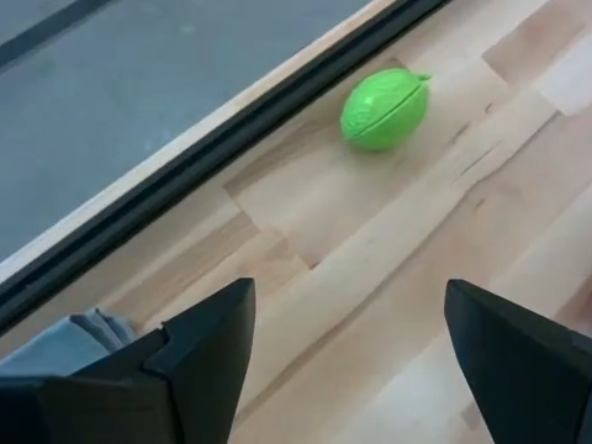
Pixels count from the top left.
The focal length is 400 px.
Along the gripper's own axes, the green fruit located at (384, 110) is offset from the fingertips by 3.3 centimetres to the right, 3.8 centimetres up and 17.0 centimetres forward.
